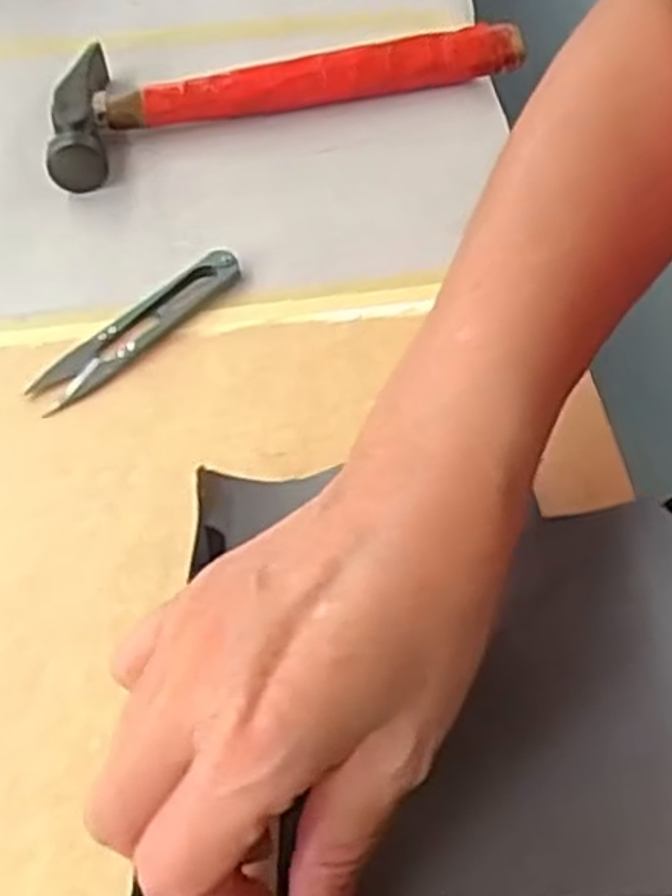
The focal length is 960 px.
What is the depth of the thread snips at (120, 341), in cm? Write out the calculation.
Edges: (29, 400), (234, 254)
Actual size parallel to the image plane ≈ 10.8 cm
Size in pixels = √((234 − 29)² + (400 − 254)²) = 252 px
Distance = focal length × actual size / size in pixels = 960 × 10.8 / 252 = 41.1 cm
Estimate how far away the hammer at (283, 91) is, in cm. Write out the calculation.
Edges: (45, 163), (515, 28)
Actual size parallel to the image plane ≈ 26.6 cm
Size in pixels = √((515 − 45)² + (163 − 28)²) = 489 px
Distance = focal length × actual size / size in pixels = 960 × 26.6 / 489 = 52.2 cm
